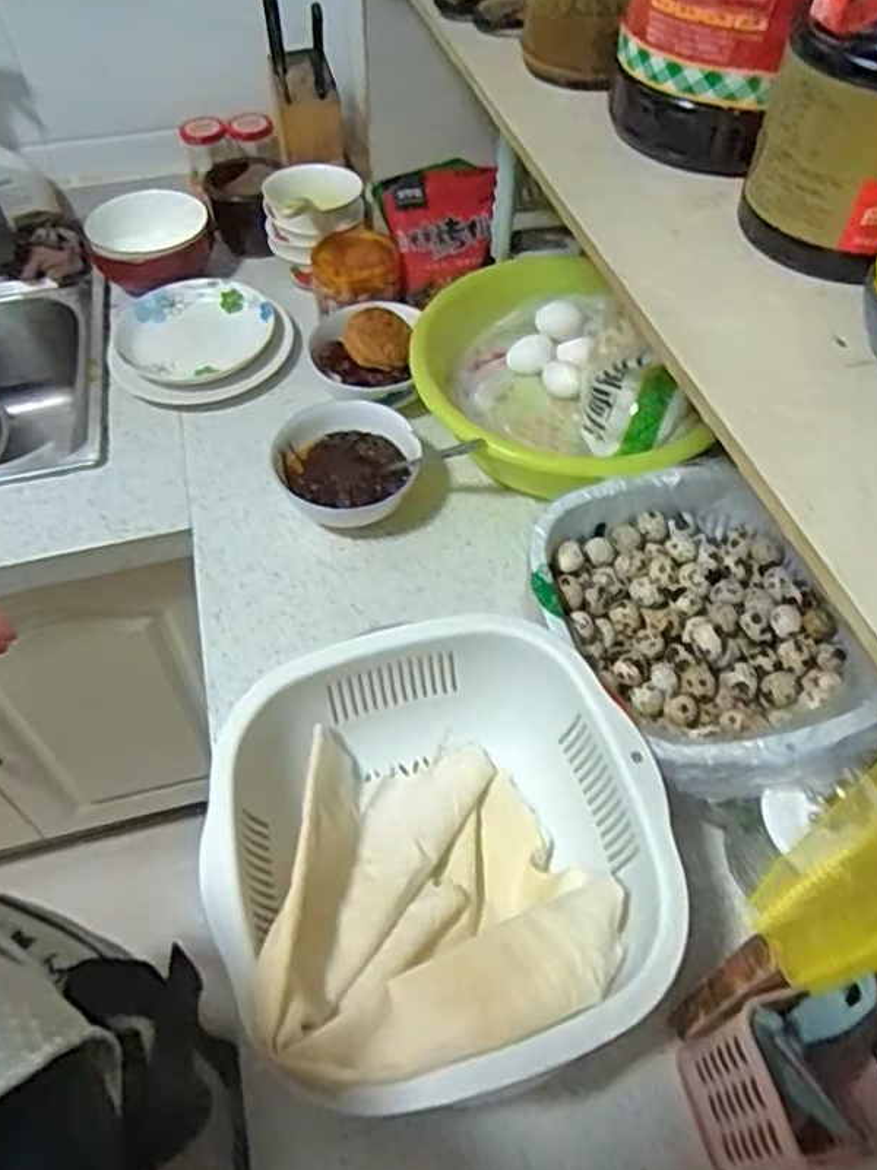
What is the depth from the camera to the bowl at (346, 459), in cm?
78.9
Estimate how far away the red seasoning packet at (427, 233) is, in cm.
93.8
